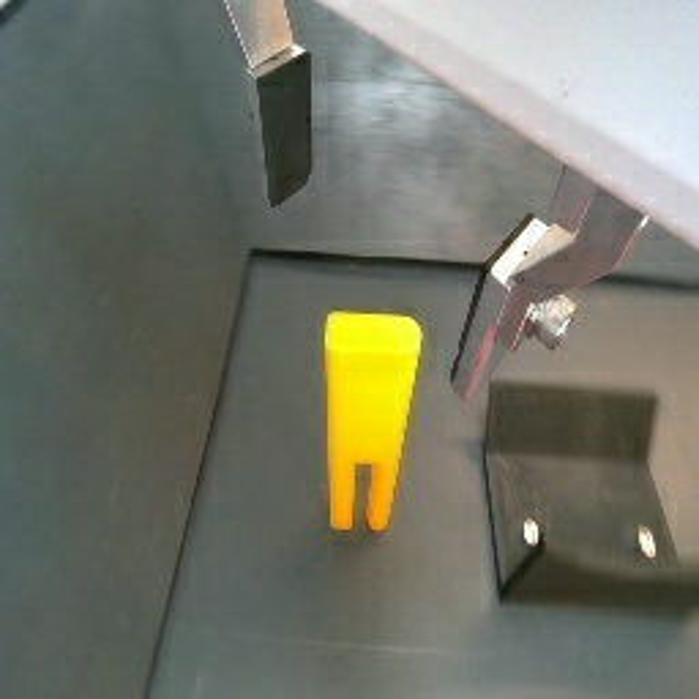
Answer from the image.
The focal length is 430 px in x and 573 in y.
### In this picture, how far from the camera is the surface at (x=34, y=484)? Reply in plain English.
Relative to the camera, the surface at (x=34, y=484) sits at a depth of 22.4 centimeters.

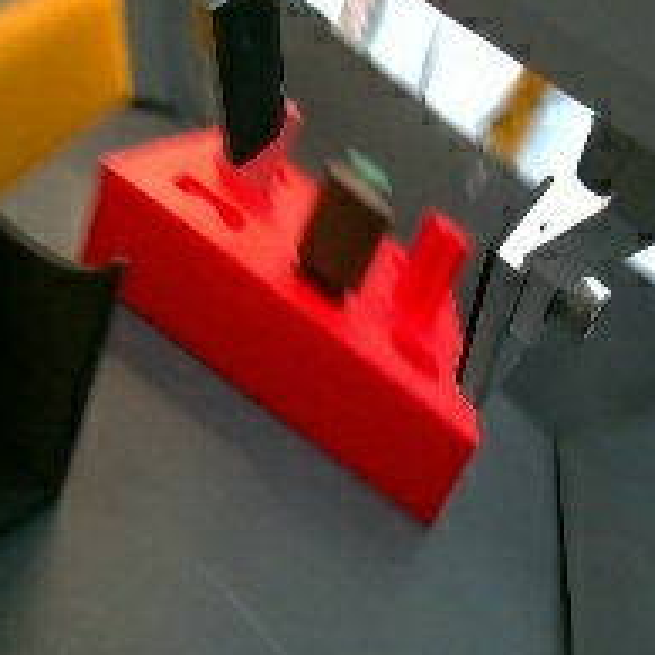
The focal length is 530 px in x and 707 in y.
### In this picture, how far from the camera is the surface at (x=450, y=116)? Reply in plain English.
Relative to the camera, the surface at (x=450, y=116) sits at a depth of 59.9 centimeters.

